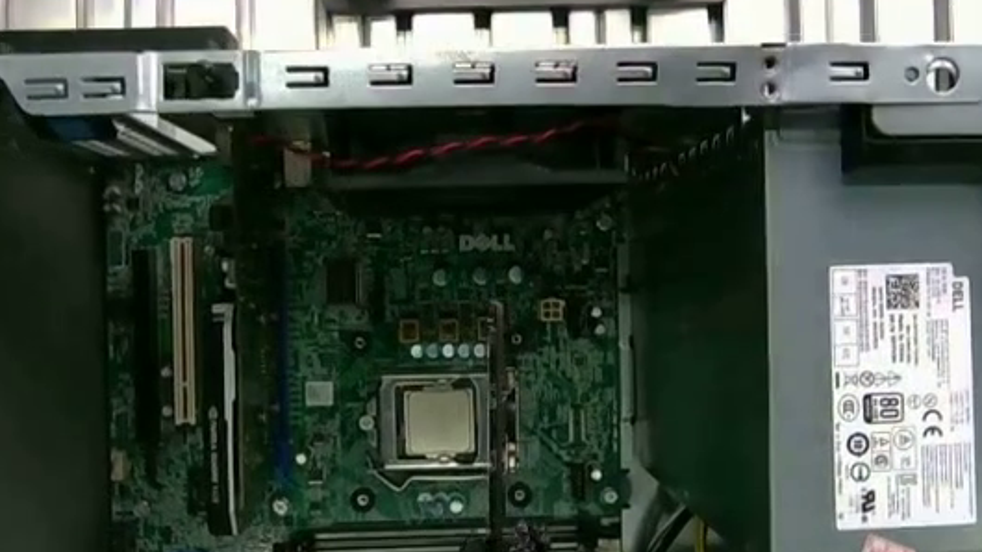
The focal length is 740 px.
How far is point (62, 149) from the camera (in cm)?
31.0
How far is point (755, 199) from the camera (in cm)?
22.1
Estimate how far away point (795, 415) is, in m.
0.214
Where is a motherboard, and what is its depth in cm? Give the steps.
Pixel: (301, 406)
Endpoints: (112, 422), (619, 422)
Size in the image = 619 − 112 = 507 px
Real size ≈ 24.3 cm
Distance from the camera = focal length × real size / size in the image = 740 × 24.3 / 507 = 35.5 cm
